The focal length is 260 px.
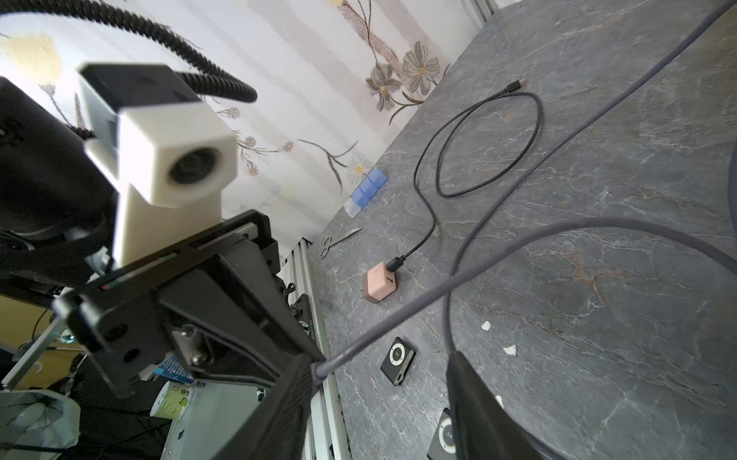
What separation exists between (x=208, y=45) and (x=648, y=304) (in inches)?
28.26

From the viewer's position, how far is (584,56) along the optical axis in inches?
13.11

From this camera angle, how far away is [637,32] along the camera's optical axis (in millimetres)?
296

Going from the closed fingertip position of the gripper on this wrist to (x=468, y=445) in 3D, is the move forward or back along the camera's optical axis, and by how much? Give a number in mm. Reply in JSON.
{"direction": "back", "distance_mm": 17}

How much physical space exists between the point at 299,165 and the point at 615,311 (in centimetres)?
61.5

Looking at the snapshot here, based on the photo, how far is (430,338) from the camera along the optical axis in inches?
11.46

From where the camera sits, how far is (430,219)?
39.0cm

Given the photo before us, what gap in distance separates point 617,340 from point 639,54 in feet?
0.953

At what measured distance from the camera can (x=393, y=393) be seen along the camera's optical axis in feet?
0.956

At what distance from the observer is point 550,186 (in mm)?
278

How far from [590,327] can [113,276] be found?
0.992 feet

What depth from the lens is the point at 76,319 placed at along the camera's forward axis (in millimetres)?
113

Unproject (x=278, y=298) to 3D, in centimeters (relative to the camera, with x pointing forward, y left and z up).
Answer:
(13.7, 5.1, -3.7)

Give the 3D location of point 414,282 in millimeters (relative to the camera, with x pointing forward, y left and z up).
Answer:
(350, -55, -74)

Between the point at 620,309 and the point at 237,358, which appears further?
the point at 620,309

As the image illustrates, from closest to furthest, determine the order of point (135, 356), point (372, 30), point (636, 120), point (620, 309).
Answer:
point (135, 356) < point (620, 309) < point (636, 120) < point (372, 30)

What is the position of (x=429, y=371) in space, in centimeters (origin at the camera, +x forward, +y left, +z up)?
(27.4, -5.9, -14.6)

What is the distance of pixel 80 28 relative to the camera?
1.450ft

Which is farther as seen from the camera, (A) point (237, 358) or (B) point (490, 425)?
(A) point (237, 358)

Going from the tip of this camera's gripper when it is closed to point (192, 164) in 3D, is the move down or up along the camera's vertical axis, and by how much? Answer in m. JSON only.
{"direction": "up", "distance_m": 0.073}

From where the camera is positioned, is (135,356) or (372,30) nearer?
(135,356)

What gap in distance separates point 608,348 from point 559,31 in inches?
16.92

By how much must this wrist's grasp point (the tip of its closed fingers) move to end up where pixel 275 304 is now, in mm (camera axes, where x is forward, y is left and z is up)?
(40, 52, 12)

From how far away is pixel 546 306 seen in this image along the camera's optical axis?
0.226m

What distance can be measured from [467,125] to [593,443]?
399mm

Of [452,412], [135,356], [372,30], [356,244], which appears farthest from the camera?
[372,30]

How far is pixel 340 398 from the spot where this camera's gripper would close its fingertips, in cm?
30.3
